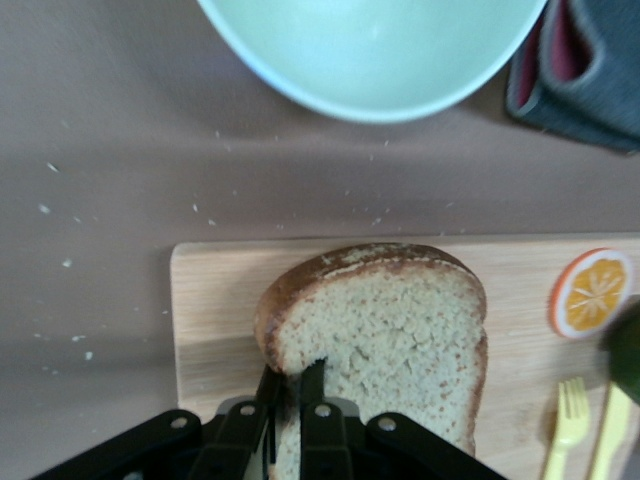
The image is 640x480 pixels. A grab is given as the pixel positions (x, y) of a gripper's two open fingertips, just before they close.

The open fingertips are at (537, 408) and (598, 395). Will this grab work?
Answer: Yes

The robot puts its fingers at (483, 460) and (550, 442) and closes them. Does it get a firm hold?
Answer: No

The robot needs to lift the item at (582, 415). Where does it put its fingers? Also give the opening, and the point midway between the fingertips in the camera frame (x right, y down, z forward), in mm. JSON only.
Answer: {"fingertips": [[535, 428], [591, 415]], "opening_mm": 47, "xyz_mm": [164, 122, 260]}

